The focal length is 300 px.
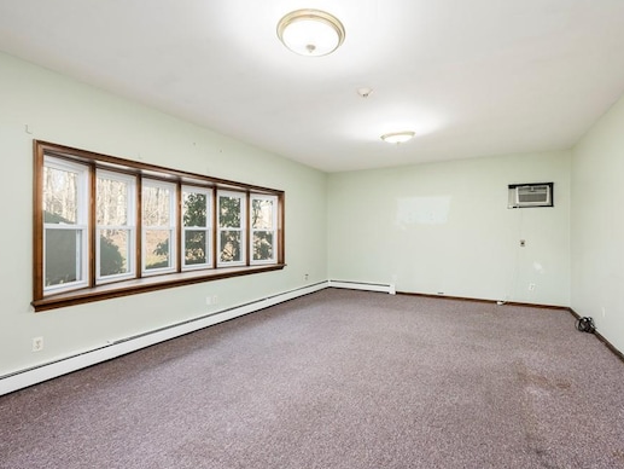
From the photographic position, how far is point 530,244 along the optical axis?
490 centimetres

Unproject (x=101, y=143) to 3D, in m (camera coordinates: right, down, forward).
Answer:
(-2.01, -0.87, 2.96)

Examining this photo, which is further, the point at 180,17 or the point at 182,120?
the point at 182,120

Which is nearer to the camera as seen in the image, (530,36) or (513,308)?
(530,36)

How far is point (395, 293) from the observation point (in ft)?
19.8

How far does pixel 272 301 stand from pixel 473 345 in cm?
301

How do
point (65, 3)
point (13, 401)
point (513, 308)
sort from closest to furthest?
point (65, 3) → point (13, 401) → point (513, 308)

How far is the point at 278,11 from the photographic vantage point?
1839 millimetres

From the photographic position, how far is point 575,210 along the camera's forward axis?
4.40 metres

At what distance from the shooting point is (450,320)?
4173 millimetres

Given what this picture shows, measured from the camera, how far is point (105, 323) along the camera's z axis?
2.94m

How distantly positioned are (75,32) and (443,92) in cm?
295

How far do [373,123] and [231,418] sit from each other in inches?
132

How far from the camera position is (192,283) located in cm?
377

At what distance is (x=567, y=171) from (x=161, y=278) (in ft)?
20.1

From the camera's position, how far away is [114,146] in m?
3.06

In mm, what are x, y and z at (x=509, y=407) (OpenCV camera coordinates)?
(1389, 1215, 2067)

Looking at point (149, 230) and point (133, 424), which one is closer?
point (133, 424)

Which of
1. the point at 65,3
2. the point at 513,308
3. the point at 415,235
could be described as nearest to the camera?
the point at 65,3

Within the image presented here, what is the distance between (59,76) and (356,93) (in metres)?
2.62

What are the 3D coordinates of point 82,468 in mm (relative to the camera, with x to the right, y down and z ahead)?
(-1190, 1217, 1595)

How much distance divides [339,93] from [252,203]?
270cm

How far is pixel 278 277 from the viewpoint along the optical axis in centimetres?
526
